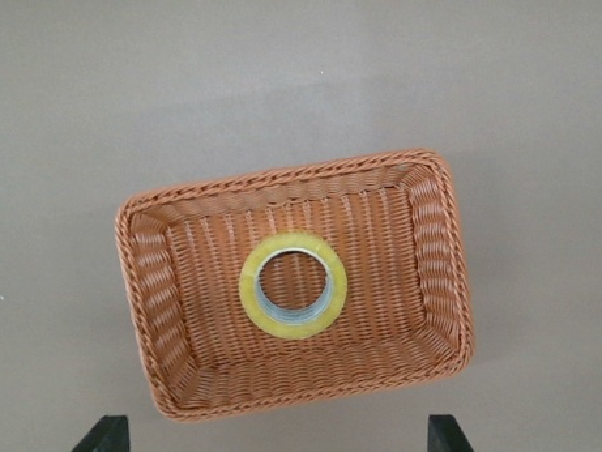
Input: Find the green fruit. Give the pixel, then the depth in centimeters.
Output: Not found.
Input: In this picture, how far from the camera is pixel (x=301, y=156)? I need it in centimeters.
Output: 56.5 cm.
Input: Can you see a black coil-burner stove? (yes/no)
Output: No.
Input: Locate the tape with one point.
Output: (x=294, y=286)
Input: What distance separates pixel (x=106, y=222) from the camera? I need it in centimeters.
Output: 56.6 cm.
